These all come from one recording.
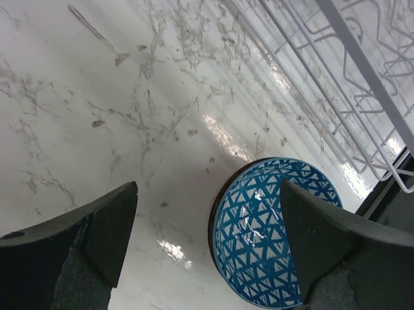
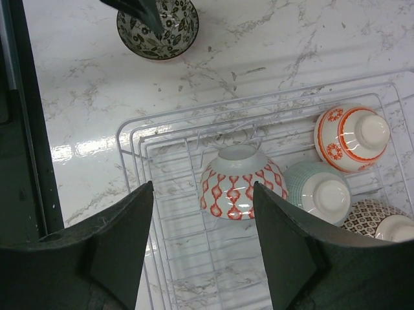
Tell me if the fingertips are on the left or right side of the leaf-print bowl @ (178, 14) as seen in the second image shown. Right
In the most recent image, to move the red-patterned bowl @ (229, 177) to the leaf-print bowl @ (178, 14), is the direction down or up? Up
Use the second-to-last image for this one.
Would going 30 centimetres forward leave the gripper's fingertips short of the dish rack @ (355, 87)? No
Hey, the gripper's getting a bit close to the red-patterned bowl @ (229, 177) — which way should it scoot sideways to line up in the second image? Right
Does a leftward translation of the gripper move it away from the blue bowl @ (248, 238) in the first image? Yes
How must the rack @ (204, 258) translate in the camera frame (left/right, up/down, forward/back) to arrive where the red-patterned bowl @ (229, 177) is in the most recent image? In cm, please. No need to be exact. 3 centimetres to the right / 13 centimetres up / 10 centimetres back
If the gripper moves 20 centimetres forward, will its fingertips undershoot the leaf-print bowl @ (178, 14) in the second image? Yes
